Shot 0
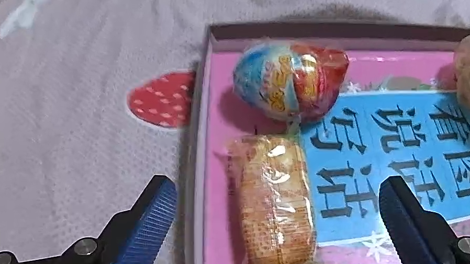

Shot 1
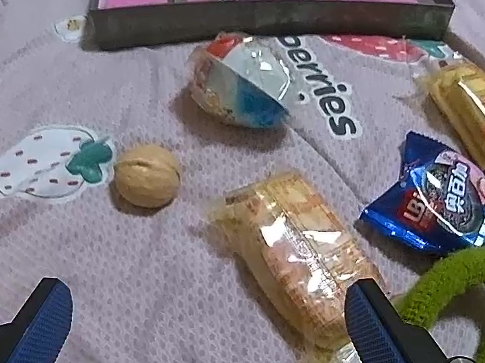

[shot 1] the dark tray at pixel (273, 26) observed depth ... 308 mm
